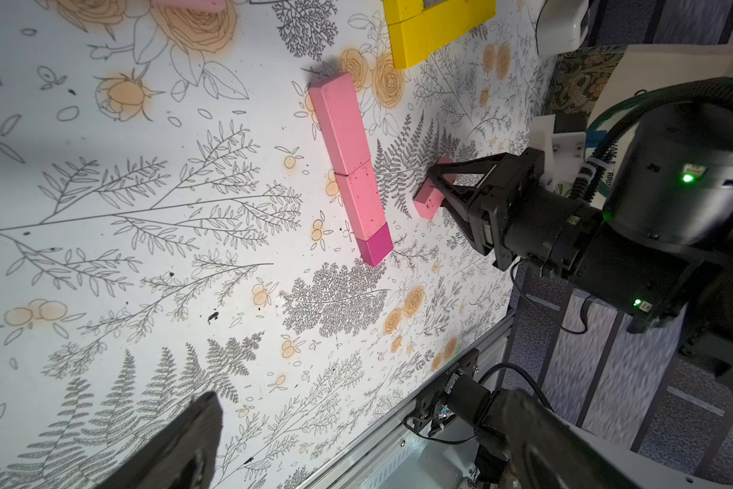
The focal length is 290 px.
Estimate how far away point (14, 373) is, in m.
0.13
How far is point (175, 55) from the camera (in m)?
0.14
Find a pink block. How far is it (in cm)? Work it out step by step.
Position in the image: (336, 110)
Edge pixels: (321, 131), (361, 119)
Span in the image = sqrt((361 - 321)^2 + (131 - 119)^2) = 42 px
Physical span ≈ 3.1 cm
Depth = focal length * physical span / span in the image = 290 * 3.1 / 42 = 21.4 cm
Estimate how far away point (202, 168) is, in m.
0.16
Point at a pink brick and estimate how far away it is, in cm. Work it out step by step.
Position in the image: (374, 249)
Edge pixels: (360, 254), (391, 239)
Span in the image = sqrt((391 - 360)^2 + (254 - 239)^2) = 34 px
Physical span ≈ 3.3 cm
Depth = focal length * physical span / span in the image = 290 * 3.3 / 34 = 28.1 cm
